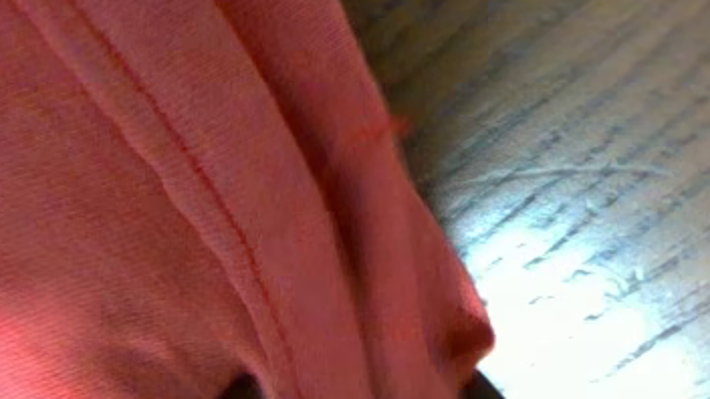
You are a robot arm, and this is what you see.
- Estimate how far the spot at (543, 15) lies from the spot at (134, 51) in the physical scene.
- About 4.7 cm
- Find the real distance, not the image one, between the spot at (182, 182) and the spot at (113, 269).
- About 1.6 cm
- I'd like the distance from the camera to the spot at (456, 264).
- About 8.9 cm
- How far is the spot at (113, 269) from me, looking through this camera?
- About 8.5 cm
- Using depth, how far is the spot at (678, 232) from the spot at (370, 242)?
- About 4.3 cm
- Can you tell how far the spot at (543, 15) is from the camera?
- About 7.7 cm
